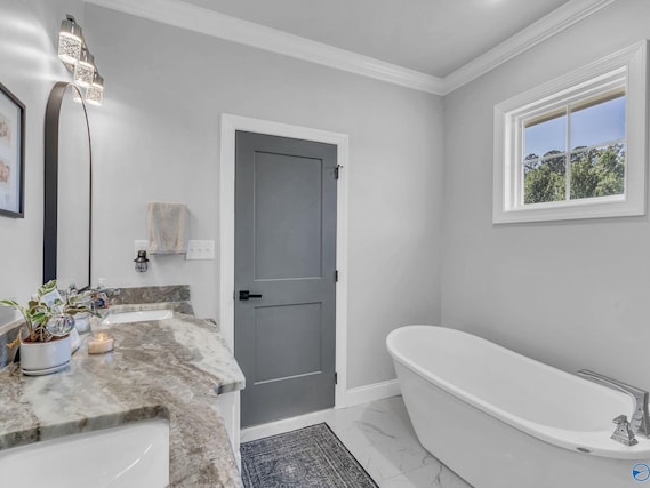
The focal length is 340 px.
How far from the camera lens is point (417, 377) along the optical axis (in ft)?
6.32

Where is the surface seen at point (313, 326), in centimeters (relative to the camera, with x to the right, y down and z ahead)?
(-8, 62, 254)

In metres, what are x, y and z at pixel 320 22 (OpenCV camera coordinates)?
(-0.03, -1.46, 2.21)

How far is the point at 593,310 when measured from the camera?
1928mm

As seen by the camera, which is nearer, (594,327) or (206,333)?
(206,333)

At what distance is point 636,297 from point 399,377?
138 centimetres

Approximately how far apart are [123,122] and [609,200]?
2848 millimetres

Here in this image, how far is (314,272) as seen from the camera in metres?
2.54

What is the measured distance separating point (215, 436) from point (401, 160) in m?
2.60

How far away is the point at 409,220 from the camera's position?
2.91m

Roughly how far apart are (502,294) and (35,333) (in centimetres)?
264

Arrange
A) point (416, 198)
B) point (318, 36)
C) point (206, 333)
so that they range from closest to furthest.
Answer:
point (206, 333), point (318, 36), point (416, 198)

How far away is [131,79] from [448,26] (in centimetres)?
204

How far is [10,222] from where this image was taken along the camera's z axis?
1190mm

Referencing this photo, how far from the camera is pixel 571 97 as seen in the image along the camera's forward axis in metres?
2.11

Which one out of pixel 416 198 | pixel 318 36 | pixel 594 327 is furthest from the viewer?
pixel 416 198

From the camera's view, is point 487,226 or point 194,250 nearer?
point 194,250

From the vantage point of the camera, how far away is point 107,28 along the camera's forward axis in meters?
1.98

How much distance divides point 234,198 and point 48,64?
108 cm

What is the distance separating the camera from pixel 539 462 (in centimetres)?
135

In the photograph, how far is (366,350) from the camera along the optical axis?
273 cm

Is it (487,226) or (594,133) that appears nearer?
(594,133)

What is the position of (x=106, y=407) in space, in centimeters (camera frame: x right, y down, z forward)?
(-51, 39, 81)
